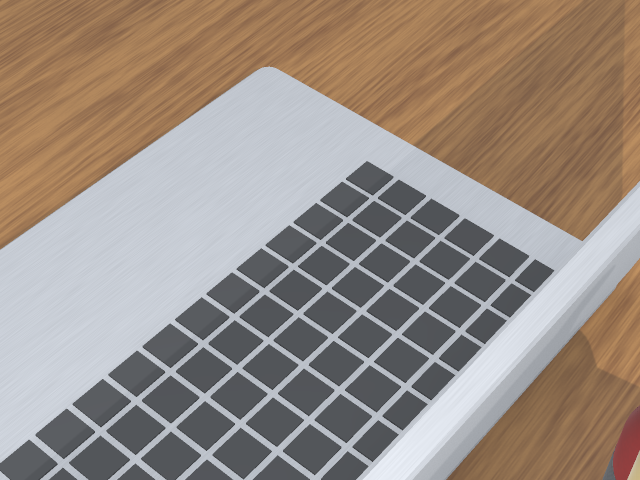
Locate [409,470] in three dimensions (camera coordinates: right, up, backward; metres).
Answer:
(0.018, -0.046, -0.234)

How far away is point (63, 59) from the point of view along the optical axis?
0.629 m

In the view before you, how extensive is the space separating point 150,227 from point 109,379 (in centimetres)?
8.5

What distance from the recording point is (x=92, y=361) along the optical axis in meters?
0.479

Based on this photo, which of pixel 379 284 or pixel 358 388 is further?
pixel 379 284

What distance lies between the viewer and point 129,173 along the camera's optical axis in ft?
1.819

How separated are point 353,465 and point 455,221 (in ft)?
0.461

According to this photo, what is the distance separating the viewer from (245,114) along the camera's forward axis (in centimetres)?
58.6

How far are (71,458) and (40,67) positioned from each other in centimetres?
25.3

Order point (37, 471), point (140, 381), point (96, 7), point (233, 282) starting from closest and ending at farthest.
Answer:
1. point (37, 471)
2. point (140, 381)
3. point (233, 282)
4. point (96, 7)

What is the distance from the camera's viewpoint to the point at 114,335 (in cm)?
48.9

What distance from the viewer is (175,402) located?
0.466 meters

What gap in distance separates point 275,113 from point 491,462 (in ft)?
0.697

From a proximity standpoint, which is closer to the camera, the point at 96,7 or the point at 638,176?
the point at 638,176

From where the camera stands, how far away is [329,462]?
0.451 m

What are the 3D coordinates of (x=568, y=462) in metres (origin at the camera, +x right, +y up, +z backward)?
(0.098, -0.088, -0.469)

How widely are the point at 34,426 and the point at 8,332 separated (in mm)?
49

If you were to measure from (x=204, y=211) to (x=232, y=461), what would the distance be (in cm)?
13.4

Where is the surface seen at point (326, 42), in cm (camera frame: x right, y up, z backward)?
(0.4, 10.8, -64.8)

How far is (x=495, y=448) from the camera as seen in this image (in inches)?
18.59

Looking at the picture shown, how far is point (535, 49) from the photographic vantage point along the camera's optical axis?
2.135ft

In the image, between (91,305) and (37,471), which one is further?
(91,305)

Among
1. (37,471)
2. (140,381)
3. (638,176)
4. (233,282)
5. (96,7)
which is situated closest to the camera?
(37,471)
